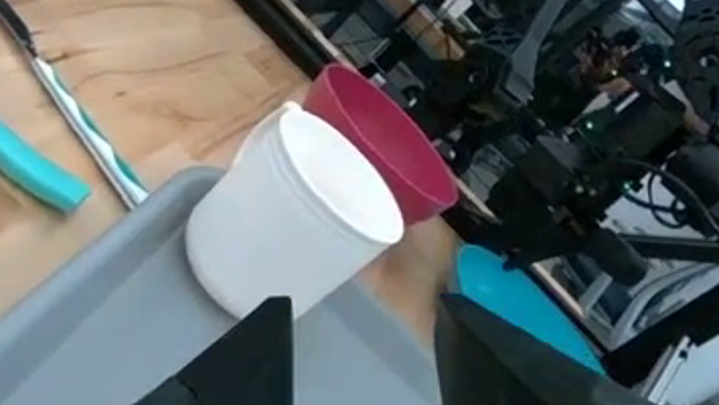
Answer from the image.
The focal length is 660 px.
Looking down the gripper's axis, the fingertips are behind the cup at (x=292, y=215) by 0.19 m.
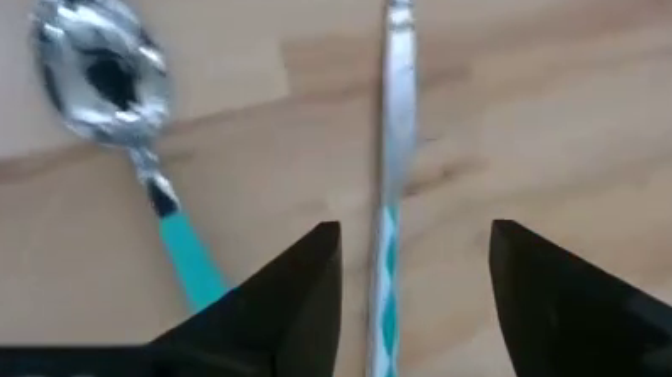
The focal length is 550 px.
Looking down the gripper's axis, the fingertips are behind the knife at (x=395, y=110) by 0.14 m.
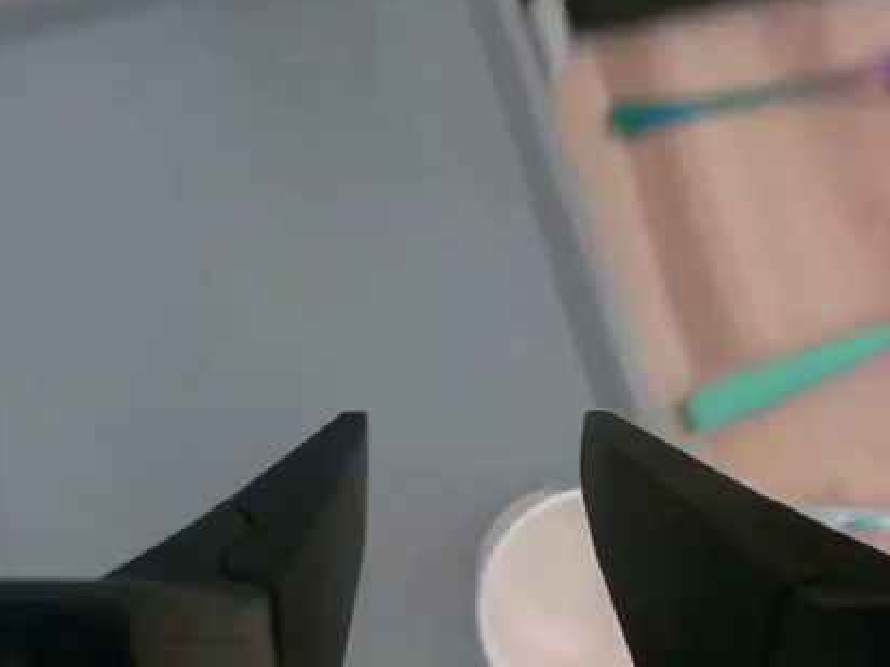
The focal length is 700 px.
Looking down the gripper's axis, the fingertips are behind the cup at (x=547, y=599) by 0.17 m.
